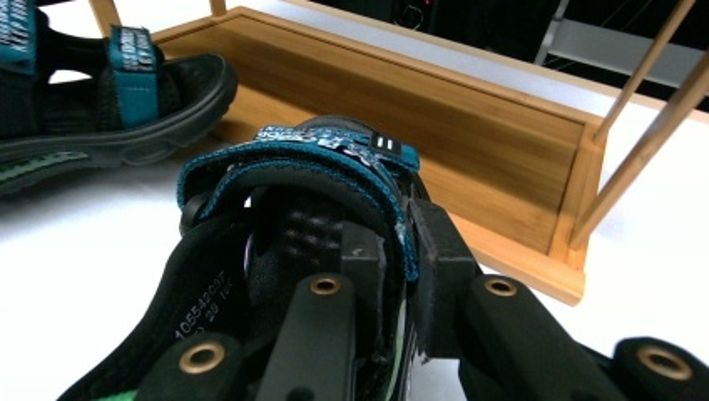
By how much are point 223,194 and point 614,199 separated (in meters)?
0.20

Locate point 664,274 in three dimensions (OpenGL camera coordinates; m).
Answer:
(0.189, -0.045, -0.219)

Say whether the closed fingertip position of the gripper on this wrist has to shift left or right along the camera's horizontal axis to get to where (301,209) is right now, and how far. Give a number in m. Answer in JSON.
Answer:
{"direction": "left", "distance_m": 0.023}

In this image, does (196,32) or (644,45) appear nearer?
(196,32)

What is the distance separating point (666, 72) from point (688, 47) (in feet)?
0.35

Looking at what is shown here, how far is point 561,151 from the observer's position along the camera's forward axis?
0.981ft

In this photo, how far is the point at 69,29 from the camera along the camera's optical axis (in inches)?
16.76

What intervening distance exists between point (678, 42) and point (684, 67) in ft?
0.70

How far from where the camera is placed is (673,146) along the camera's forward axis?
12.82 inches

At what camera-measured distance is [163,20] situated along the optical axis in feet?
1.52

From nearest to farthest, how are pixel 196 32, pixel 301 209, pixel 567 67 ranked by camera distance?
1. pixel 301 209
2. pixel 196 32
3. pixel 567 67

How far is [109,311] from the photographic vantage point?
7.12 inches

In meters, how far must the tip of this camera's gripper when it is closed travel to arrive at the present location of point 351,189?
0.03

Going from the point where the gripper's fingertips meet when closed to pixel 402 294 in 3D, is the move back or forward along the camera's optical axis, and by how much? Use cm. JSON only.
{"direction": "back", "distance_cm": 2.8}

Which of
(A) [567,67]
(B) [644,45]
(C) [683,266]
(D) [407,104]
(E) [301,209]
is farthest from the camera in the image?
(A) [567,67]

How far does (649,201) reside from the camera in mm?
270

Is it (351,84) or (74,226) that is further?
(351,84)

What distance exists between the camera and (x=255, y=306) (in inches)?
4.01

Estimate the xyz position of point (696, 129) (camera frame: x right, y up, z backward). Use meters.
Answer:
(0.332, 0.069, -0.350)

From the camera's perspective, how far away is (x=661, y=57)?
1523mm

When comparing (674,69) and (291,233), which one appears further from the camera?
(674,69)

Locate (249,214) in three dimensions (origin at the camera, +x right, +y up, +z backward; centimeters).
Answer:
(-2.6, -0.4, -9.2)

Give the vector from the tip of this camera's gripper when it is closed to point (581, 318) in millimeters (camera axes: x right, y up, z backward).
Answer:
(114, -57, -82)

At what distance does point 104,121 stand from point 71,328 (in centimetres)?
11.3

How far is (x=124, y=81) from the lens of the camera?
199mm

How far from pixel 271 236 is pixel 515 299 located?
6.3 cm

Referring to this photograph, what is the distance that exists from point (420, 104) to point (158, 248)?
24.8cm
